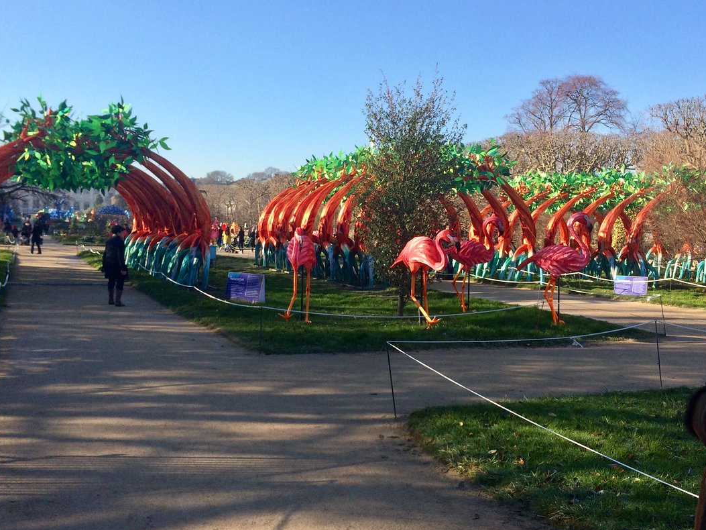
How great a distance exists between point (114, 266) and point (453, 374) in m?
9.05

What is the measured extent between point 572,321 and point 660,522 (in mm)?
10006

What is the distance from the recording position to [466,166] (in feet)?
60.6

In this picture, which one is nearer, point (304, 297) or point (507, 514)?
point (507, 514)

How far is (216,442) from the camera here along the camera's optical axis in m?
6.18

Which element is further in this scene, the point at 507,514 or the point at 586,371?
the point at 586,371

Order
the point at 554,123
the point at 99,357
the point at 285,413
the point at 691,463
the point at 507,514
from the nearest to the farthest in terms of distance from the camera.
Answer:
the point at 507,514
the point at 691,463
the point at 285,413
the point at 99,357
the point at 554,123

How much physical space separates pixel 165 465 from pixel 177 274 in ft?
45.8

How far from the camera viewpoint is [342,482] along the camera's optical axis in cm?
532

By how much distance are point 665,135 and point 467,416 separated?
30.1 m

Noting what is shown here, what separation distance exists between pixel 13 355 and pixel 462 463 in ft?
22.3

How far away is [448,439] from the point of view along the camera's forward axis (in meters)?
6.26

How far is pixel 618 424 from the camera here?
22.2 ft

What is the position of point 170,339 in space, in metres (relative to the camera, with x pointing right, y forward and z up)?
(-2.99, 11.27, -1.23)

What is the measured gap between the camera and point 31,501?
15.7 ft

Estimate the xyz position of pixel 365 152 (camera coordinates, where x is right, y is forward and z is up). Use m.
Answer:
(0.27, 15.11, 2.46)

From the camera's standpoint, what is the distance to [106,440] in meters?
6.12

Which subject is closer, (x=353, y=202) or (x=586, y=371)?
(x=586, y=371)

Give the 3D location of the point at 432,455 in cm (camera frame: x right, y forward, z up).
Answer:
(71, 608, -170)

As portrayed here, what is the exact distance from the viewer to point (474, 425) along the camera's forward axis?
265 inches

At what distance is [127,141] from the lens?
17.3 m

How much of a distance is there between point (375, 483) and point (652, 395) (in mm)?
4345

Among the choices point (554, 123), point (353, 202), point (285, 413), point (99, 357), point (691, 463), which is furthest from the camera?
point (554, 123)
